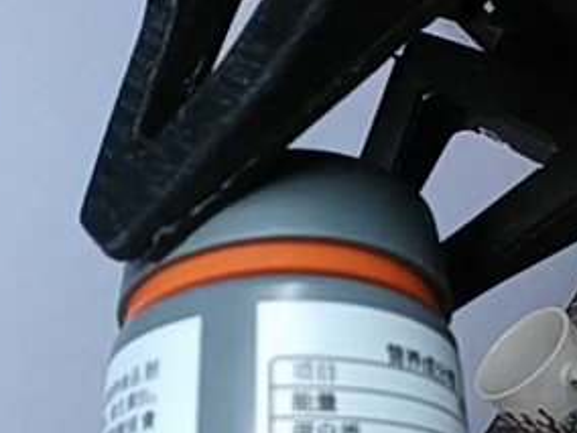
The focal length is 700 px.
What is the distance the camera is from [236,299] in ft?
0.260

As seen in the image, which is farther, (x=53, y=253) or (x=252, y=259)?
(x=53, y=253)

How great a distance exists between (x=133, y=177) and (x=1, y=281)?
2.011 feet

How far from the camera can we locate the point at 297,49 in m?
0.079

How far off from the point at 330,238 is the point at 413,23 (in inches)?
1.09

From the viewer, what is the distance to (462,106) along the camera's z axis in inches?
5.59

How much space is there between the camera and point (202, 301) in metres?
0.081

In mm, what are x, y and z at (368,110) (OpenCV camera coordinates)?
(91, -121, 789)

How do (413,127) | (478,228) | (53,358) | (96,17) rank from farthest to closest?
(96,17)
(53,358)
(413,127)
(478,228)

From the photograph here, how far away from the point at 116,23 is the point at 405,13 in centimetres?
70.7

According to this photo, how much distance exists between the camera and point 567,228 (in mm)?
121

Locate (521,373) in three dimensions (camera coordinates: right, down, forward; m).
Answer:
(0.190, 0.124, 0.537)

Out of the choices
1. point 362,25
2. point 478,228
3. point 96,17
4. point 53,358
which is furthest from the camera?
point 96,17

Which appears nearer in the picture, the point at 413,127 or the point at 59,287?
the point at 413,127

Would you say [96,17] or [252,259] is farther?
[96,17]

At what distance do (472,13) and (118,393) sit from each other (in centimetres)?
10.2

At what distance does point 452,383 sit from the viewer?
3.38 inches

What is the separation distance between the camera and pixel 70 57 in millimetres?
709

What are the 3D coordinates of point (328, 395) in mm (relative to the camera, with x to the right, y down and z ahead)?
(4, 19, 73)

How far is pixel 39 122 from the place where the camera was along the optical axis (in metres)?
0.687

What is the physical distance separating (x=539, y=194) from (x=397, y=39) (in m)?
0.055

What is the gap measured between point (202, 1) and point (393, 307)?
54 mm

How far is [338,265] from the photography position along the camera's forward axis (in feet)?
0.271
